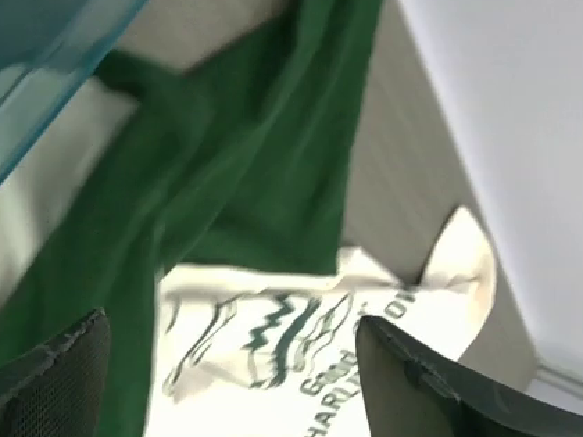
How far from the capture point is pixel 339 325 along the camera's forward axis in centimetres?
41.8

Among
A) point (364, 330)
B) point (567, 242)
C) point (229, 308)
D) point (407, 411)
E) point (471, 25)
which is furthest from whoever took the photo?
point (567, 242)

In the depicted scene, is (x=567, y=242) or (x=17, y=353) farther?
(x=567, y=242)

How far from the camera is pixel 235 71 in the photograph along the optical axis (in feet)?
0.987

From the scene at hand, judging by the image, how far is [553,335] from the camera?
787 millimetres

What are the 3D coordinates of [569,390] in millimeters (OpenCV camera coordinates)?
(448, 278, 890)

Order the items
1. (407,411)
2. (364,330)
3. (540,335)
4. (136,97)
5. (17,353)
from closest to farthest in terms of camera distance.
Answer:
(407,411)
(364,330)
(17,353)
(136,97)
(540,335)

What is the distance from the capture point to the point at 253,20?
0.316m

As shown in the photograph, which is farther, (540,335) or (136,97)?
(540,335)

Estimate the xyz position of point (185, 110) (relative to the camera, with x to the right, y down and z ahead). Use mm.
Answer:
(-57, -57, 292)

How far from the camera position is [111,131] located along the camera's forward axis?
0.884 feet

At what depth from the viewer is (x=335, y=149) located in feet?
1.211

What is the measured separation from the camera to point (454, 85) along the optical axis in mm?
461

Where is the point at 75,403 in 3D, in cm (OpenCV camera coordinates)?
(-4.6, 3.9, 11.0)

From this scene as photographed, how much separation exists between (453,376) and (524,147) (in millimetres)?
429

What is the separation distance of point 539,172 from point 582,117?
0.087 metres

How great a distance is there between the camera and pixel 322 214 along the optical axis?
37.2 cm

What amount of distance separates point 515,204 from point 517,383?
0.381 m

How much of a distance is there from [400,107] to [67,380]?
1.220ft

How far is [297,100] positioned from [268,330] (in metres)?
0.158

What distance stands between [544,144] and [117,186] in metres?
0.353

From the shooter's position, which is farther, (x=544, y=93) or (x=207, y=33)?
(x=544, y=93)

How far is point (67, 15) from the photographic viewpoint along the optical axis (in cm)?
24.2
